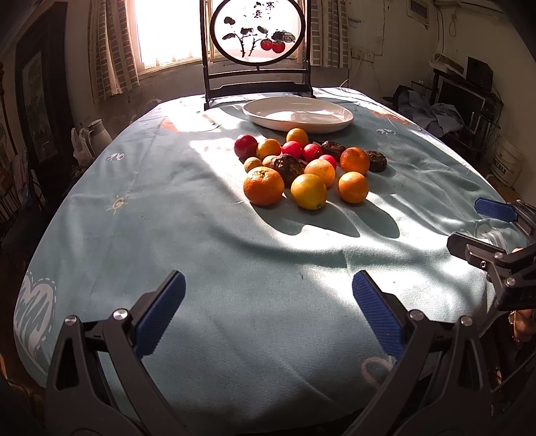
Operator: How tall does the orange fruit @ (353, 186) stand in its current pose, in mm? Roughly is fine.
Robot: 30 mm
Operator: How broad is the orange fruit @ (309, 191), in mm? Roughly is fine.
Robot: 38 mm
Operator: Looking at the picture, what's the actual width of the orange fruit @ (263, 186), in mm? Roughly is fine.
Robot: 43 mm
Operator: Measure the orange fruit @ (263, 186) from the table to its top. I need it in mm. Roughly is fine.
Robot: 33 mm
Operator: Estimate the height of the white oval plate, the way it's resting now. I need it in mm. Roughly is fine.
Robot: 31 mm
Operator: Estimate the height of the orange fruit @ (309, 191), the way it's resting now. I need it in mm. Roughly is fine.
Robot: 31 mm
